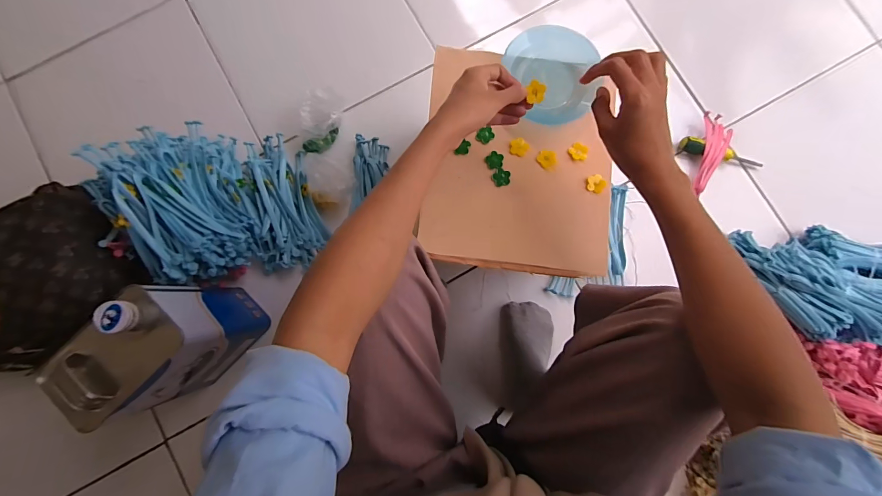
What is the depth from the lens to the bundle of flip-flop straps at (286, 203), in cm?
69.7
